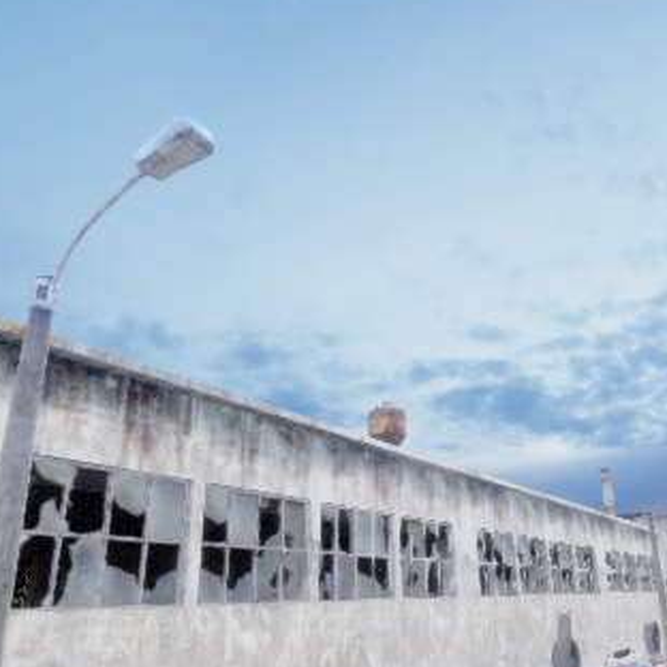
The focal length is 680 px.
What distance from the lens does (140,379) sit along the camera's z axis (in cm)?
1541

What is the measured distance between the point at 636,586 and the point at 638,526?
164 inches

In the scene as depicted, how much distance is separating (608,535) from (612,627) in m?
5.64

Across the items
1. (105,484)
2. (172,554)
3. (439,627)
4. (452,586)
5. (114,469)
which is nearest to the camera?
(114,469)

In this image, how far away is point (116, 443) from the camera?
1468 cm

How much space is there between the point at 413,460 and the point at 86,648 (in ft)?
41.2

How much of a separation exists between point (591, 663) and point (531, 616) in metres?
8.14

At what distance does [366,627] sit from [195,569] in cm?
653

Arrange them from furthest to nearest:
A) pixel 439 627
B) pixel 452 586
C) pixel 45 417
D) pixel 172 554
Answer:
pixel 172 554 > pixel 452 586 > pixel 439 627 > pixel 45 417

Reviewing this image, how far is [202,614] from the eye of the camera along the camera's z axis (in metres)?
15.3

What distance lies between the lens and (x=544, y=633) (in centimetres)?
2933

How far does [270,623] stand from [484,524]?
12805 mm

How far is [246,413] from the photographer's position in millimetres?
17769

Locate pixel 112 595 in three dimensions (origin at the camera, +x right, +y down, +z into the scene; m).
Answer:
(-9.99, 12.54, 34.78)

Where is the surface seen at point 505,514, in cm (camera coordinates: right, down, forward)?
(767, 800, 2887)

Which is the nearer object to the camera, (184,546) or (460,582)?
(184,546)

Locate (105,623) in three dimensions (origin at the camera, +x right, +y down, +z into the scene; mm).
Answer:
(-4010, 5398, 13563)

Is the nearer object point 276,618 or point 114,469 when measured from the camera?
point 114,469

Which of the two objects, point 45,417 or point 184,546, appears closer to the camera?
point 45,417

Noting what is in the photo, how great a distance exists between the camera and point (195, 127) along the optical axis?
26.8 feet

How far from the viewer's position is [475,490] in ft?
88.7

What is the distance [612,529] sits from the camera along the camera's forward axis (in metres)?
41.9

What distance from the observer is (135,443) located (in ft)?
49.3
